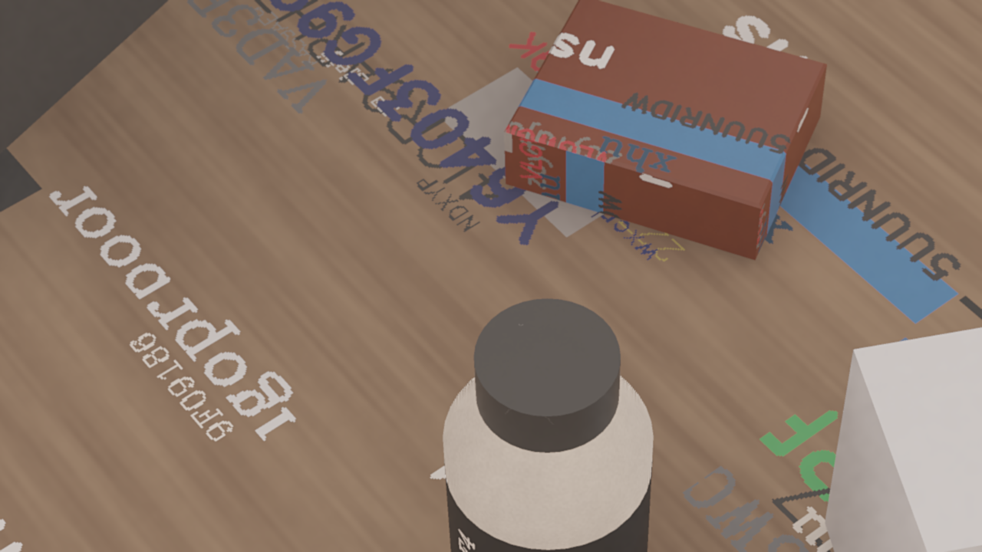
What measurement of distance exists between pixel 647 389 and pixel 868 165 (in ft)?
0.318

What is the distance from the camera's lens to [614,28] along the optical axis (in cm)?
62.4

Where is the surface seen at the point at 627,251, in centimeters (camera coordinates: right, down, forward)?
(3.6, -0.7, 60.4)

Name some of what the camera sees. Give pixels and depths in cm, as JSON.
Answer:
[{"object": "box", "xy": [665, 126], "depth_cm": 60.1}]

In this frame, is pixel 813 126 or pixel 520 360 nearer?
pixel 520 360

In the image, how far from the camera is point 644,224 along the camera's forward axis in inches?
23.93

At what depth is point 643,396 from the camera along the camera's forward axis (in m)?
0.575

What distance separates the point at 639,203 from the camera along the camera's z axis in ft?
1.975

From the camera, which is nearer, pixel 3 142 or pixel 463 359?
pixel 463 359

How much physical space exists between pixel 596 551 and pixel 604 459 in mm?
25

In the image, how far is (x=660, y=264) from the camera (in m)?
0.601

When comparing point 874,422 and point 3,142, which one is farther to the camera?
point 3,142

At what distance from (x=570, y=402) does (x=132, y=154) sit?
0.702 feet

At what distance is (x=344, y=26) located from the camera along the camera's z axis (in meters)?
0.659

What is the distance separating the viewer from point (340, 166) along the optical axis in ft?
2.052

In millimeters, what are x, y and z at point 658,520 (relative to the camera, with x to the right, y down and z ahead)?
(40, 59, 552)

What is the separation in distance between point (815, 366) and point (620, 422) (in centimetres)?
11.8

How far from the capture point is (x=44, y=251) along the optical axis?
0.609 metres
